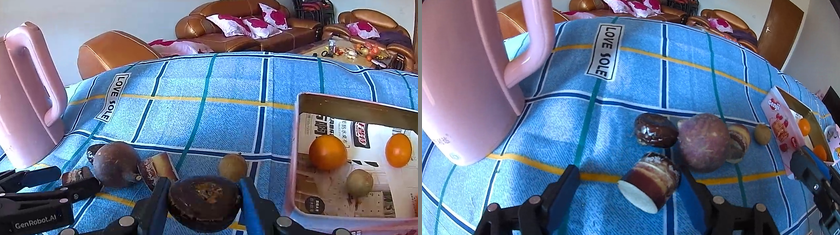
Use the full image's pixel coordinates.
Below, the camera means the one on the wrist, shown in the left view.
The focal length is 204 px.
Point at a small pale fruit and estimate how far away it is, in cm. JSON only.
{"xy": [359, 182], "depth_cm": 12.9}
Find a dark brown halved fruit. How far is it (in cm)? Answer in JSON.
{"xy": [204, 205], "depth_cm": 9.9}
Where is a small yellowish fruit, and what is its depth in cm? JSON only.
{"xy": [233, 166], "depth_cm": 17.7}
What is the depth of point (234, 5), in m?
2.363
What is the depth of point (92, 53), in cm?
99.3
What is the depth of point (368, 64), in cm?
112.1
